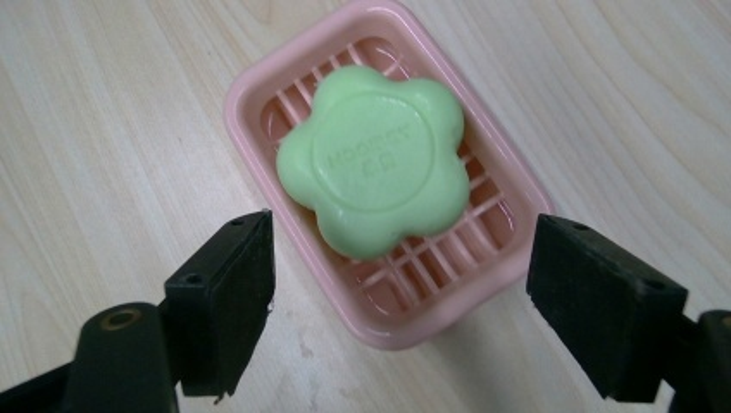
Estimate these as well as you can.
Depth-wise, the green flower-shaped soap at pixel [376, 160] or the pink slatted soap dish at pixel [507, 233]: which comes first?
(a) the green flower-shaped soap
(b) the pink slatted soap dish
a
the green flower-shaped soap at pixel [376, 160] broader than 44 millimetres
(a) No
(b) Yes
b
